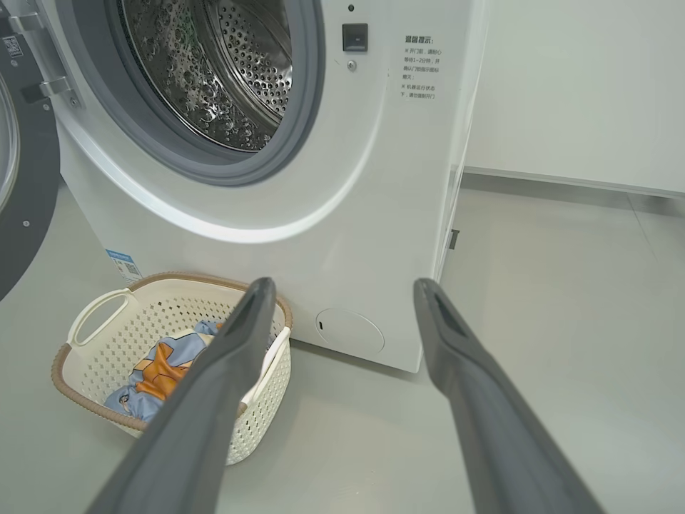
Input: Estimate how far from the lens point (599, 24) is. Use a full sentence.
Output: The camera is separated from point (599, 24) by 0.712 m.
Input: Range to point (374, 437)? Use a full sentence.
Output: Point (374, 437) lies at roughly 0.469 m from the camera.
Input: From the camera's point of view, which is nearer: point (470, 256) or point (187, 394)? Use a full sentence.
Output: Of point (470, 256) and point (187, 394), the lower depth value goes to point (187, 394).
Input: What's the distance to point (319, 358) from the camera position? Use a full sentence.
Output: Point (319, 358) is at a depth of 0.575 m.
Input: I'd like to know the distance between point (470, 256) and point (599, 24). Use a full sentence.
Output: Going straight from point (470, 256) to point (599, 24) covers 0.514 m.
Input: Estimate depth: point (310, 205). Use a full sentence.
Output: Relative to the camera, point (310, 205) sits at a depth of 0.421 m.
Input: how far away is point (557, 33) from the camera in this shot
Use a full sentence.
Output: From where the picture was taken, point (557, 33) is about 0.742 m away.
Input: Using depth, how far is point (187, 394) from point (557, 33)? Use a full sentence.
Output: Taking depth into account, point (187, 394) and point (557, 33) are 0.955 m apart.
